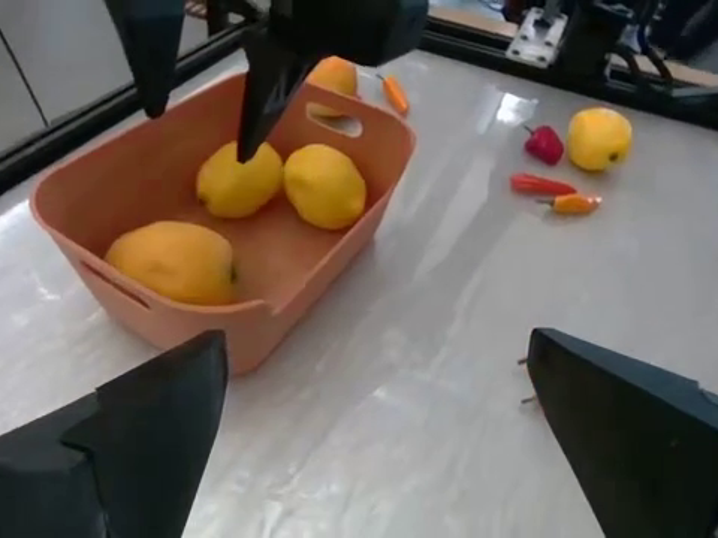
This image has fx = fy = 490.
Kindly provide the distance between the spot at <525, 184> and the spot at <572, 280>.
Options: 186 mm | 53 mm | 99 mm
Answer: 99 mm
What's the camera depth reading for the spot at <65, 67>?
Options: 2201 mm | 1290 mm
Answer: 2201 mm
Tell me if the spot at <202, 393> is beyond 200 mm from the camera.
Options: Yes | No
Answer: No
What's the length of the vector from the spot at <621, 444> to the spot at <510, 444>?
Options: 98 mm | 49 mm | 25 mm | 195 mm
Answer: 195 mm
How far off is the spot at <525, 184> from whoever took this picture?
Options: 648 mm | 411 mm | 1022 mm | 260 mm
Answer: 411 mm
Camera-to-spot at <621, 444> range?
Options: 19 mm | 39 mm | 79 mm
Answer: 79 mm
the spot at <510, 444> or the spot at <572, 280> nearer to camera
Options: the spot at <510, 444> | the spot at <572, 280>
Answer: the spot at <510, 444>
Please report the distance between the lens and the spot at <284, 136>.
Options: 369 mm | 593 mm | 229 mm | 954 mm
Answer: 369 mm
